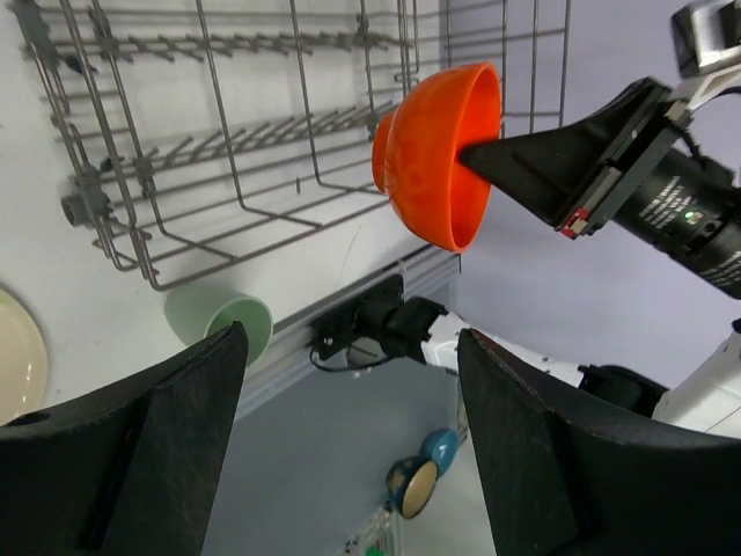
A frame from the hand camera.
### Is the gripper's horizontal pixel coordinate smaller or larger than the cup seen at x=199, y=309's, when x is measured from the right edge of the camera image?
Smaller

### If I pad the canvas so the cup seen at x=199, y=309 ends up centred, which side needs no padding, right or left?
Right

